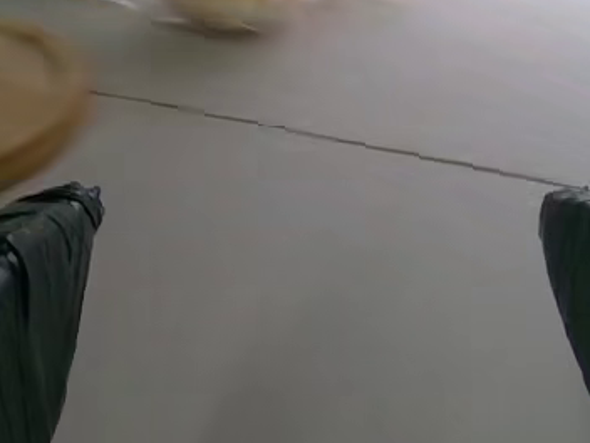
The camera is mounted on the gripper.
From the viewpoint of this photo, the surface at [488, 165] is twenty-seven centimetres away.
From the viewpoint of this photo, the surface at [193, 433] is fifteen centimetres away.
From the viewpoint of this photo, the surface at [255, 69] is thirty-two centimetres away.
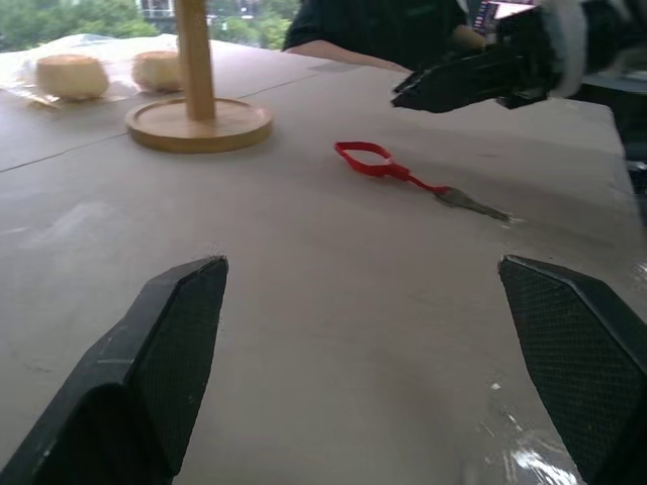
From the viewpoint of this photo, the surface at [63, 212] is twenty-four centimetres away.
From the viewpoint of this photo, the surface at [590, 325] is seven centimetres away.
From the viewpoint of this photo, the surface at [22, 365] is fifteen centimetres away.
